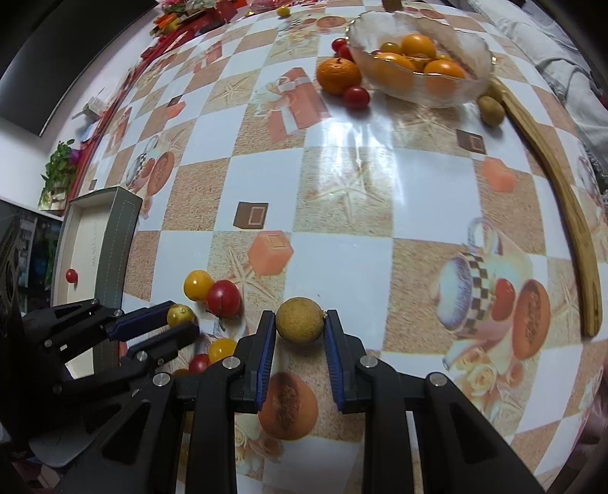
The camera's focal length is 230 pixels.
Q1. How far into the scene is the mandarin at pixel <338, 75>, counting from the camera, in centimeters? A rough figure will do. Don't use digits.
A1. Fourteen centimetres.

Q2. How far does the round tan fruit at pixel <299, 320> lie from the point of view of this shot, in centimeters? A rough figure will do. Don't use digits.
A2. Ten centimetres.

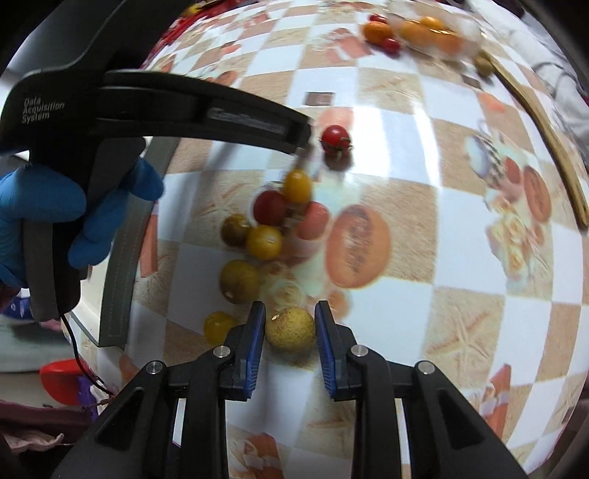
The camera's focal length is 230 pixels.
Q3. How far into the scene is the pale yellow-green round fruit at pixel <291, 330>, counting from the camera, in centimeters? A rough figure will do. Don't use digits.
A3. Ten centimetres.

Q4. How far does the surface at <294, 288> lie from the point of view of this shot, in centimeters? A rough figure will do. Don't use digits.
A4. Fourteen centimetres.

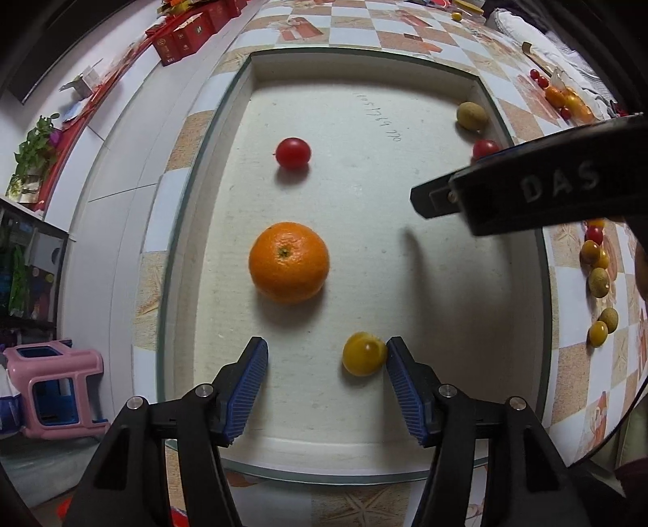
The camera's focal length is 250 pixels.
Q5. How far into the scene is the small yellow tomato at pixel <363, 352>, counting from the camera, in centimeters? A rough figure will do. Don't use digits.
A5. Eleven centimetres.

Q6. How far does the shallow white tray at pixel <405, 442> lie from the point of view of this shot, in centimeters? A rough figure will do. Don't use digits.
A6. Twelve centimetres.

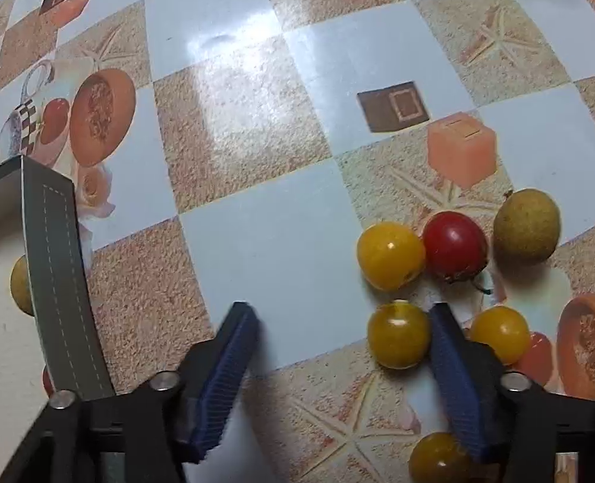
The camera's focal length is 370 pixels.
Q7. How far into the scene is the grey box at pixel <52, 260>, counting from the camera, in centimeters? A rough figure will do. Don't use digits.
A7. Twelve centimetres.

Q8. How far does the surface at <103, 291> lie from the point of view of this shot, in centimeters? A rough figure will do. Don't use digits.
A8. Fourteen centimetres.

